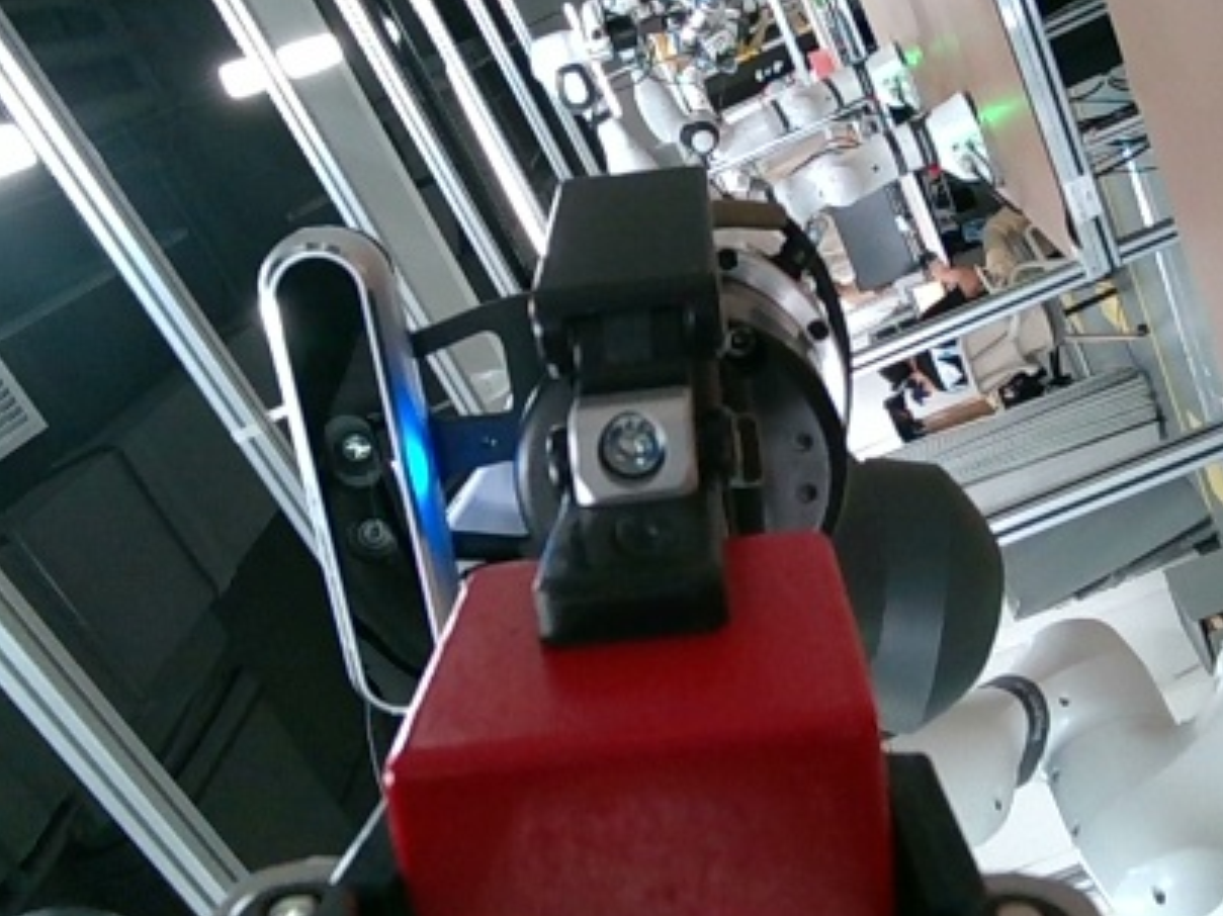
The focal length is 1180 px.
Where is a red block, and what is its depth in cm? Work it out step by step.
Position in the image: (644, 826)
Opposite edges: (399, 852), (888, 808)
Apparent size = sqrt((888 - 399)^2 + (852 - 808)^2) = 491 px
True size ≈ 5.1 cm
Distance from the camera = focal length * true size / apparent size = 1180 * 5.1 / 491 = 12.3 cm
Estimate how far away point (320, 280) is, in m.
0.256
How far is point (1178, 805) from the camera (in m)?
0.778
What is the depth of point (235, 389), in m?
1.512
